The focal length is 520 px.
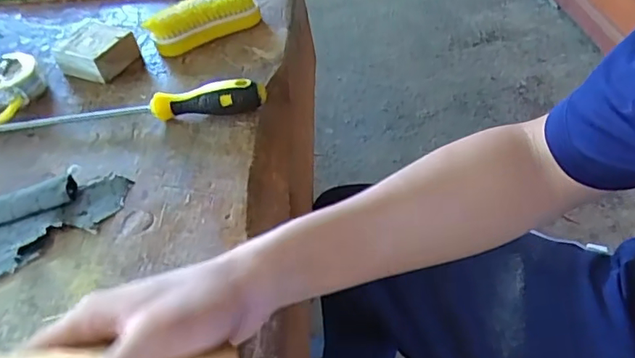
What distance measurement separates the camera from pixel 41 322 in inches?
15.68

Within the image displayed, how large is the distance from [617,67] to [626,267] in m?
0.23

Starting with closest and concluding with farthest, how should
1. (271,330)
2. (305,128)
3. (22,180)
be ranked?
(271,330) → (22,180) → (305,128)

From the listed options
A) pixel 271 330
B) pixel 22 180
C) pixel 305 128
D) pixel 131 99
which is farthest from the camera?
pixel 305 128

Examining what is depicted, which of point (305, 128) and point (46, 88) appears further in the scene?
point (305, 128)

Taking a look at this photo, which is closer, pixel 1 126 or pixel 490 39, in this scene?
pixel 1 126

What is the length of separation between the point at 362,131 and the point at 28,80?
97.5cm

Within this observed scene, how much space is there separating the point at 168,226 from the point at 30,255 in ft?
0.33

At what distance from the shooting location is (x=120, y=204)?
459 millimetres

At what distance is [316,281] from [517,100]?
1.25 metres

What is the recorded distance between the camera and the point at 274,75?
0.55 metres

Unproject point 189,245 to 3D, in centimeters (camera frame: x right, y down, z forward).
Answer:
(-9.6, 5.0, 42.1)

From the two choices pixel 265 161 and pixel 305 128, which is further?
pixel 305 128

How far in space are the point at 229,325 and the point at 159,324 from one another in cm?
4.3

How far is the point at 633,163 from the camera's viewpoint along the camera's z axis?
0.30m

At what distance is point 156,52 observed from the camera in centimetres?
59.8

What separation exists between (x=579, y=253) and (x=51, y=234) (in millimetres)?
483

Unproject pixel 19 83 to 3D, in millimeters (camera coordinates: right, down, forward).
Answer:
(-290, -97, 547)

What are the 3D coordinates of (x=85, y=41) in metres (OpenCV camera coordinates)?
(-0.242, -0.148, 0.571)

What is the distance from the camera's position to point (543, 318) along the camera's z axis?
1.525ft

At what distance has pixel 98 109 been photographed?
52.4 cm

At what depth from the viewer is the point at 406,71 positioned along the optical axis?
5.144 ft

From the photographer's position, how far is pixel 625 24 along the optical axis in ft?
4.04
